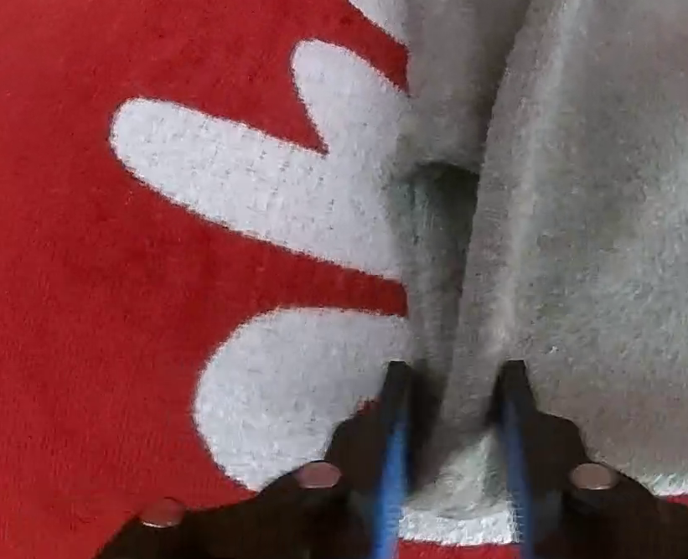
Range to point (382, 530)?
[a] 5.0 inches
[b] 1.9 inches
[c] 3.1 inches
c
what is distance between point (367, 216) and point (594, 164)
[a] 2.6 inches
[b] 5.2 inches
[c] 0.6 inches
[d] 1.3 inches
a
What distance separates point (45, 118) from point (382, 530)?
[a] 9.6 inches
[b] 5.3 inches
b
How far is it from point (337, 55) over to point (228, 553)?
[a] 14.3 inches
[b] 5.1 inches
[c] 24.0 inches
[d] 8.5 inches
b
